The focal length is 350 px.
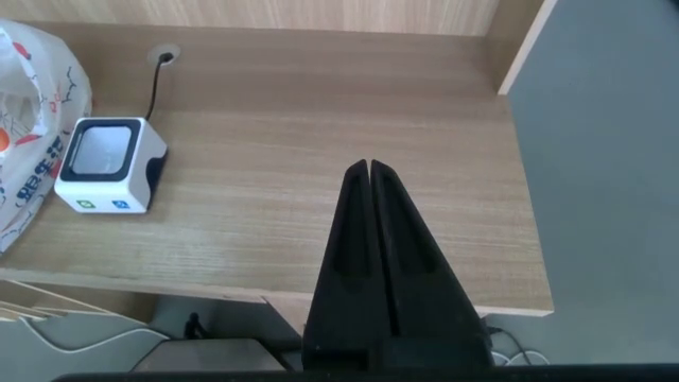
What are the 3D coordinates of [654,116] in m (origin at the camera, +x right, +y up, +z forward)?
(1.341, 0.312, 1.423)

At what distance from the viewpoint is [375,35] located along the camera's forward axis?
1.984ft

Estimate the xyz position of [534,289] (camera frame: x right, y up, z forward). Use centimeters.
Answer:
(22.8, -11.5, 39.2)

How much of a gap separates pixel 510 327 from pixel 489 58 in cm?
81.8

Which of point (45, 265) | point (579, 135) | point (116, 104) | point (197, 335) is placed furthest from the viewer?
point (579, 135)

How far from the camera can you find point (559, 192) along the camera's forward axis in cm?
123.6

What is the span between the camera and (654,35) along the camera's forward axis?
1.658 meters

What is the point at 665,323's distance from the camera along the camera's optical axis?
1.022 metres

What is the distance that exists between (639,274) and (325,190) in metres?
1.217

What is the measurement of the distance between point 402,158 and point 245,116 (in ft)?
0.793

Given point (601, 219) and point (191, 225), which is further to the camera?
point (601, 219)

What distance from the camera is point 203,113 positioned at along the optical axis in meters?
0.520

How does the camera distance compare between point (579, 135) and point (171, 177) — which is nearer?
point (171, 177)

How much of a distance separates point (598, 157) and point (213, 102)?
4.741ft

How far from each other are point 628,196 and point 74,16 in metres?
1.705

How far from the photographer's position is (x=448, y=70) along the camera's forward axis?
557mm

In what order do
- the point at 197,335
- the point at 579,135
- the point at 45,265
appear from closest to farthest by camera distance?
the point at 45,265 < the point at 197,335 < the point at 579,135

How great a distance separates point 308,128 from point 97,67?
39.1 centimetres

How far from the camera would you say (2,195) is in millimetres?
408

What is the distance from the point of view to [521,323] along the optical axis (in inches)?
40.29

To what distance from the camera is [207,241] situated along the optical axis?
1.371 feet

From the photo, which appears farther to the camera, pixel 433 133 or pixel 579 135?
pixel 579 135

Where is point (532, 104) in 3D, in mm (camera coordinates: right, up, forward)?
(831, 364, 1445)
